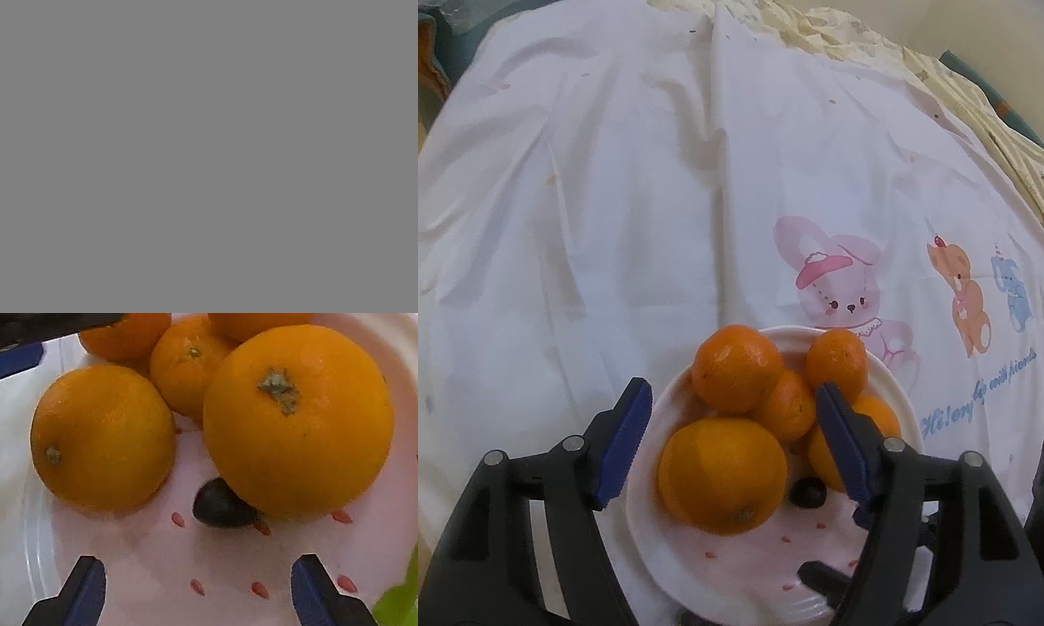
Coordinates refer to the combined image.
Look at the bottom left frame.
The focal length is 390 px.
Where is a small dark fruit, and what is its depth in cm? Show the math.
Position in the image: (222, 507)
Edge pixels: (198, 489), (240, 528)
Apparent span = sqrt((240 - 198)**2 + (528 - 489)**2) = 57 px
True span ~ 2.1 cm
Distance from the camera = focal length * true span / apparent span = 390 * 2.1 / 57 = 14.4 cm
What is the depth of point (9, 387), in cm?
23.8
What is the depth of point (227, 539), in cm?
15.3
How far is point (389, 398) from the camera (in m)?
0.111
